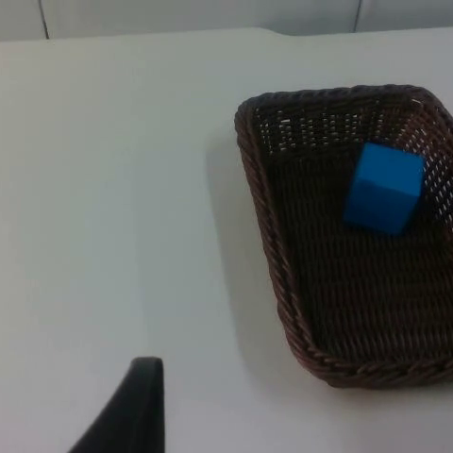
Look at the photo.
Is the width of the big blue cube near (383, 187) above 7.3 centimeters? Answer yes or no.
No

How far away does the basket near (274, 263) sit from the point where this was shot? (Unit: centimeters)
41.2 centimeters

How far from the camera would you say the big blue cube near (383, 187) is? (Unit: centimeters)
46.2 centimeters

